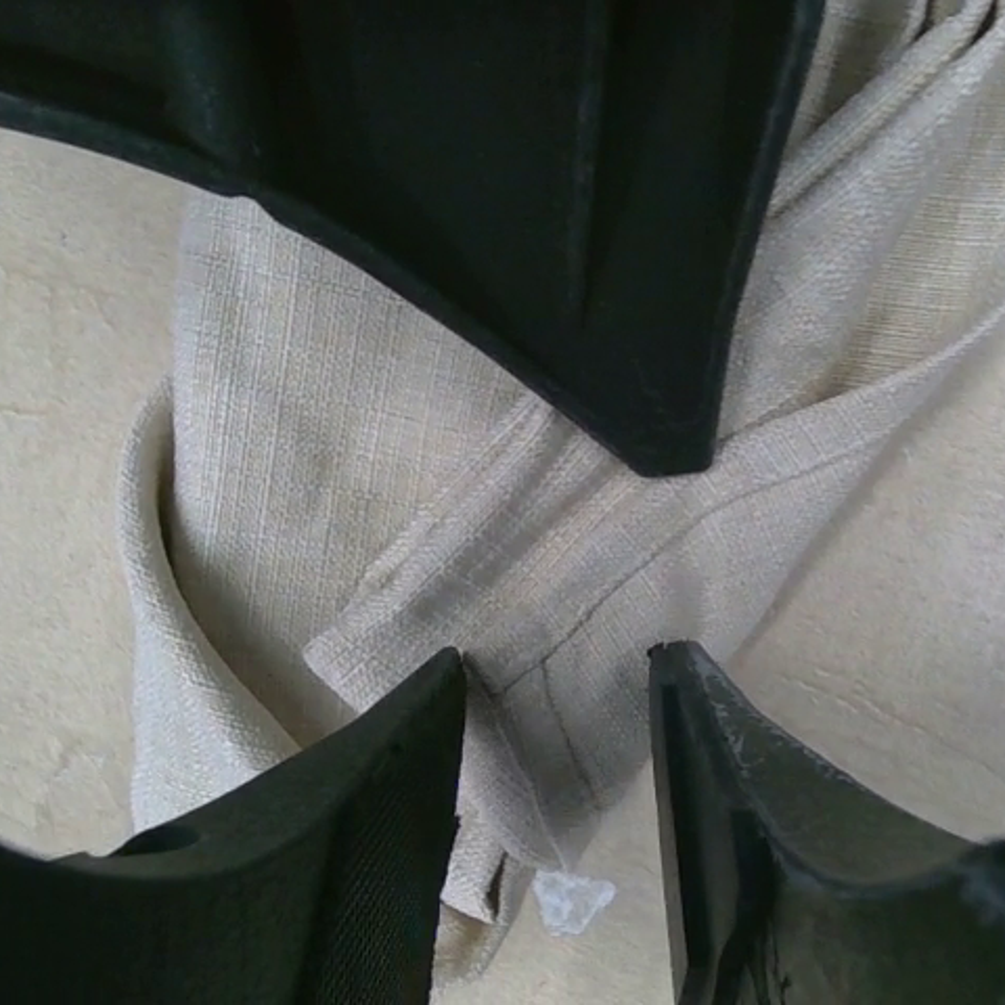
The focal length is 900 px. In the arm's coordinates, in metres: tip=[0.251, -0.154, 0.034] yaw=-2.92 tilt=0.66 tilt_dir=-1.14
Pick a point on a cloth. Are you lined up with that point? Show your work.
Cloth: at (373, 511)
Going straight down, the gripper lands at: (581, 647)
Error right in the image: about -0.039 m
Error up in the image: about 0.022 m
Image right, in the arm's axes = (cos(yaw), sin(yaw)) = (cos(-2.92), sin(-2.92)) = (-0.976, -0.220)
Image up, in the arm's axes = (-sin(yaw), cos(yaw)) = (0.220, -0.976)
Move = error right * image right + error up * image up = -0.039 * (-0.976, -0.220) + 0.022 * (0.220, -0.976) = (0.043, -0.013) m
Target = tip + move = (0.251, -0.154) + (0.043, -0.013) = (0.294, -0.167) m
Length of the move = sqrt(0.043^2 + (-0.013)^2) = 0.045 m
Lined up (within 0.02 m)? 0.045 >= 0.02, so no
